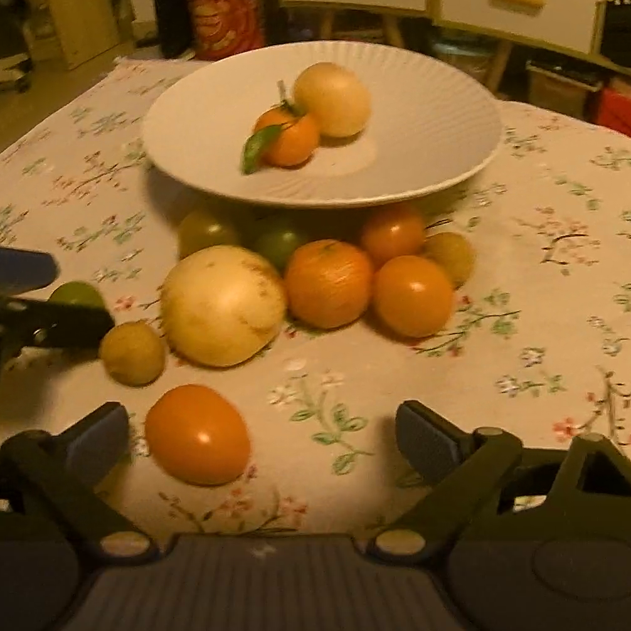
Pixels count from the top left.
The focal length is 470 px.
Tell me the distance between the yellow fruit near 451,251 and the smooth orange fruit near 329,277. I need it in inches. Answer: roughly 2.3 in
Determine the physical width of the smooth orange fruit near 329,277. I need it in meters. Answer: roughly 0.035 m
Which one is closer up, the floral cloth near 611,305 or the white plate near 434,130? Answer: the floral cloth
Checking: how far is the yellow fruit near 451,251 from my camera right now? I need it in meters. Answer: roughly 0.191 m
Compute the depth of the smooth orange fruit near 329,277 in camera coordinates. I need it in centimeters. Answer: roughly 18.4 cm
